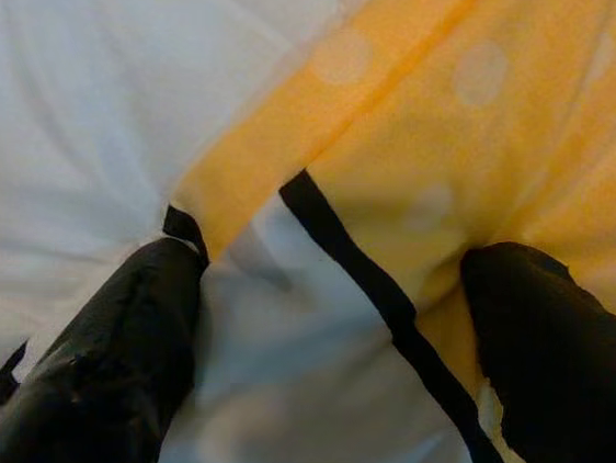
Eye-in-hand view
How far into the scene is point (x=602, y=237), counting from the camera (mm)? 94
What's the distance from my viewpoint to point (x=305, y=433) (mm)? 88
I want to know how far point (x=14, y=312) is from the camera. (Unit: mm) 106
